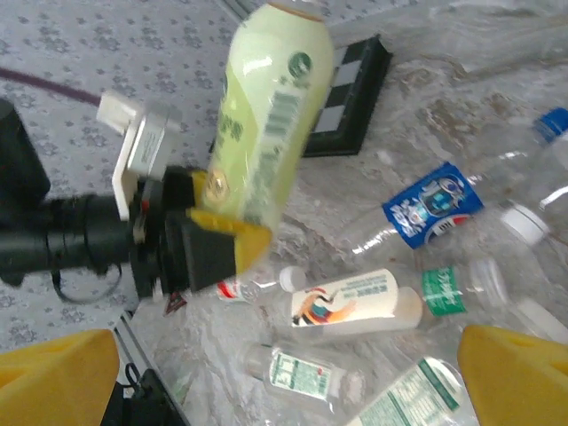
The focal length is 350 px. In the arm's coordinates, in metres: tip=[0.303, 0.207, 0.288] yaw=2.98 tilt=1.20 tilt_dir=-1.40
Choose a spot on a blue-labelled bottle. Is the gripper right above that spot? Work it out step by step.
Blue-labelled bottle: at (435, 202)
Where the gripper would land: (522, 418)
Gap right in the picture ≈ 0.004 m
Gap up in the picture ≈ 0.169 m
Picture right, in the arm's axes = (cos(yaw), sin(yaw)) = (cos(2.98), sin(2.98)) = (-0.987, 0.161)
Picture up, in the arm's axes = (-sin(yaw), cos(yaw)) = (-0.161, -0.987)
Move = gap right · picture right + gap up · picture up = 0.004 · (-0.987, 0.161) + 0.169 · (-0.161, -0.987) = (-0.031, -0.166) m
Goal = tip + move = (0.303, 0.207) + (-0.031, -0.166) = (0.272, 0.041) m
Distance to move = √((-0.031)² + (-0.166)²) = 0.169 m
Lined up (within 0.02 m)? 0.169 ≥ 0.02, so no
